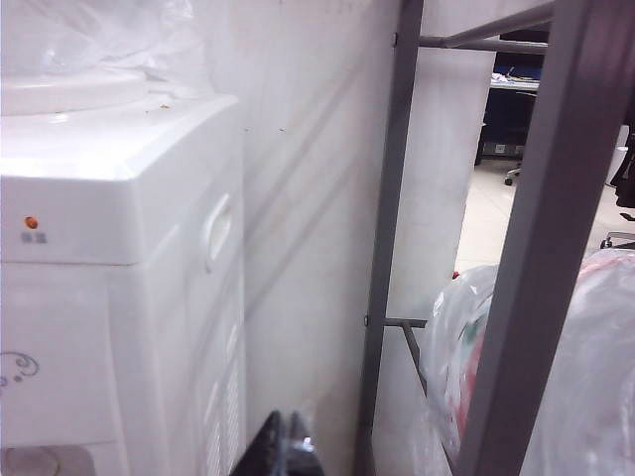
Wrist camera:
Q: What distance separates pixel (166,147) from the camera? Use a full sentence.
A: The depth of pixel (166,147) is 8.8 in.
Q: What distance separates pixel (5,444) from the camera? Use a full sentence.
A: The depth of pixel (5,444) is 9.0 in.
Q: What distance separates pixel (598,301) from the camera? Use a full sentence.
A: The depth of pixel (598,301) is 9.9 in.
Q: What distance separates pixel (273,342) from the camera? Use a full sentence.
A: The depth of pixel (273,342) is 22.6 in.
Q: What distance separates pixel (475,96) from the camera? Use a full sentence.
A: The depth of pixel (475,96) is 17.7 in.
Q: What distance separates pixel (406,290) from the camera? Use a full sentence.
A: The depth of pixel (406,290) is 21.1 in.
